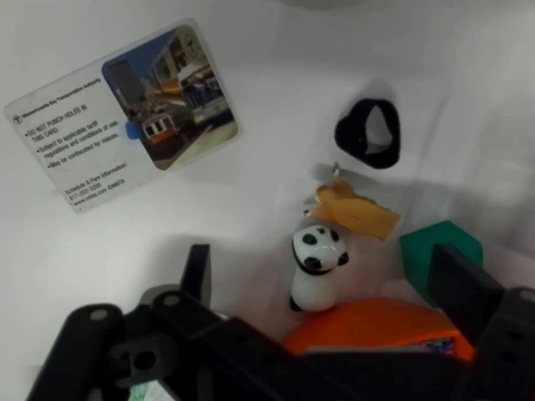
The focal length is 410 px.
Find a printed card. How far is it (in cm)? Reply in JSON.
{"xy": [81, 145], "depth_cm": 17.6}
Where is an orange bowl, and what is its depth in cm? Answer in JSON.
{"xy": [375, 319], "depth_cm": 20.4}
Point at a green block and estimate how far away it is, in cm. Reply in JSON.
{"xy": [419, 252], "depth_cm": 20.6}
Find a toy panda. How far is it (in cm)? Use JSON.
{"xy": [315, 293], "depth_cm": 21.0}
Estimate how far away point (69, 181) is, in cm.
18.2
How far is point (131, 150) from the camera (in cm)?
18.0
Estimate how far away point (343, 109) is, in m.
0.187
